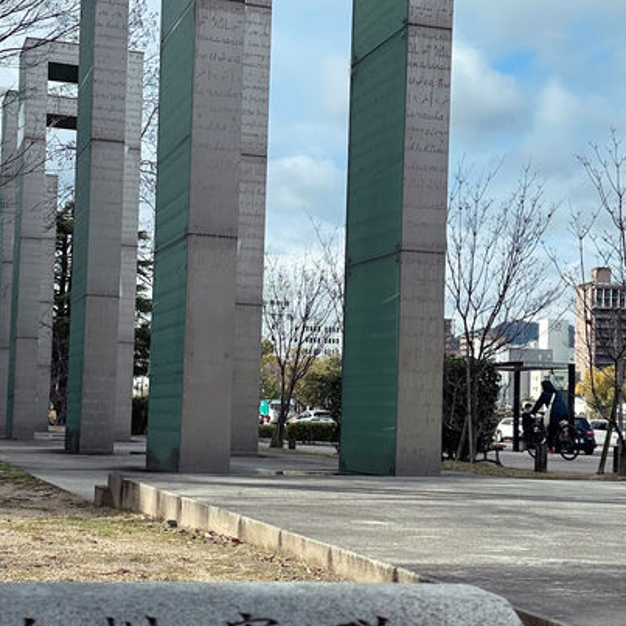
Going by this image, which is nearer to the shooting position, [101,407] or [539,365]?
[101,407]

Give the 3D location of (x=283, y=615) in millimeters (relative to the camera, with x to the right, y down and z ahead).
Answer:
(-67, 684, 2643)

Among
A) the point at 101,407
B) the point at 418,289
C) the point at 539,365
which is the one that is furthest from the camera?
the point at 539,365

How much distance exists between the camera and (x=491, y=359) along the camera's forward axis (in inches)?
960

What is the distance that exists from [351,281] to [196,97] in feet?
10.1

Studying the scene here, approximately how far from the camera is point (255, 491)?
994 centimetres

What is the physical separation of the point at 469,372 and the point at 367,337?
582cm

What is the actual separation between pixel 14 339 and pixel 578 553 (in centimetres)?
2424

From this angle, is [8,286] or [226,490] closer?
[226,490]

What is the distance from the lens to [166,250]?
49.5ft

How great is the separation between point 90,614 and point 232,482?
888 cm

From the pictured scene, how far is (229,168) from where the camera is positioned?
14262 millimetres

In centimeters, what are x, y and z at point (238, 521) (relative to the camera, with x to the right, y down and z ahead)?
(-47, 130, 732)

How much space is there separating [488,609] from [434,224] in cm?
1150

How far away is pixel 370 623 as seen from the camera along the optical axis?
2.68 meters

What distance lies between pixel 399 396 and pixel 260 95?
10521 millimetres

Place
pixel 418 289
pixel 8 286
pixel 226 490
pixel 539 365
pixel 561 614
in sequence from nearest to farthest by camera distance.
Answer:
pixel 561 614 < pixel 226 490 < pixel 418 289 < pixel 539 365 < pixel 8 286

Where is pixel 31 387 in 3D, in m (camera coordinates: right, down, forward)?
(-6.89, 1.83, 28.63)

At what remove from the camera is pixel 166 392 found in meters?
14.6

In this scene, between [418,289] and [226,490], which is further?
[418,289]

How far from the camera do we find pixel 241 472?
14.2 m

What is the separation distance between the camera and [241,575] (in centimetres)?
591

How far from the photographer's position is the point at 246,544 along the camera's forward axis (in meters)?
7.12
